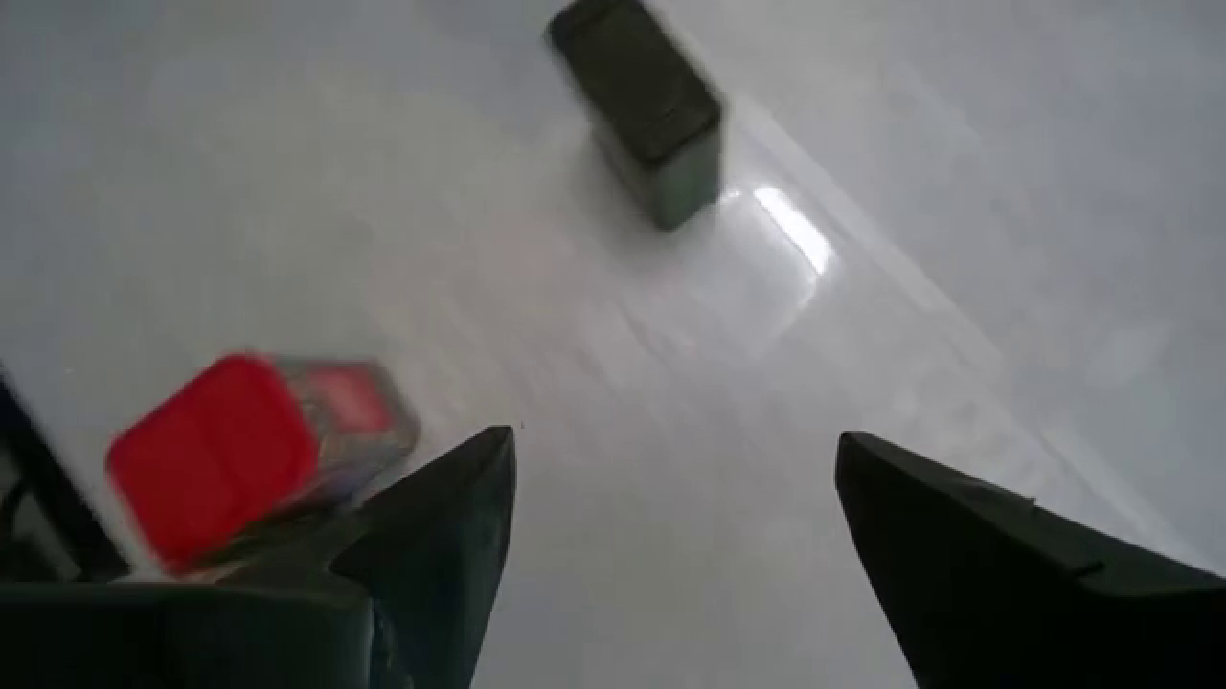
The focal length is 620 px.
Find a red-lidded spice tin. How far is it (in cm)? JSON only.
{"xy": [240, 450], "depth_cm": 18.8}
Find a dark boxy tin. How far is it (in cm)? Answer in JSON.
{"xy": [642, 104], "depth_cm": 17.7}
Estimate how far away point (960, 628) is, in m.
0.074
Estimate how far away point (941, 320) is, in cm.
24.3
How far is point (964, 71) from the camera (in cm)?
24.6
